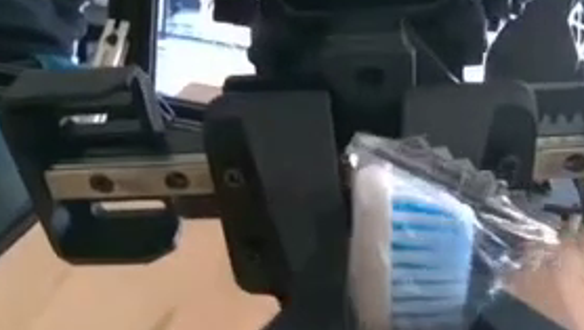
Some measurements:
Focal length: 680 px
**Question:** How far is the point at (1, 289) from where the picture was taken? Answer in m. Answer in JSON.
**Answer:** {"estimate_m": 0.417}

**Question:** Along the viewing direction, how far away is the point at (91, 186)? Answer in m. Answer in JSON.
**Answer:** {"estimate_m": 0.184}

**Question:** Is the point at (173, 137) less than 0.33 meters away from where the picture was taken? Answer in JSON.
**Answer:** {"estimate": true}

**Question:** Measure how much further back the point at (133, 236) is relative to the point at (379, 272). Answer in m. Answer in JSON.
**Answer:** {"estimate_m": 0.111}

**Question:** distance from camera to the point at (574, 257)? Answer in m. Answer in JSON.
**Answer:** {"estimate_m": 0.535}

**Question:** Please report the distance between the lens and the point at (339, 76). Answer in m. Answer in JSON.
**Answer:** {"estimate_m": 0.170}

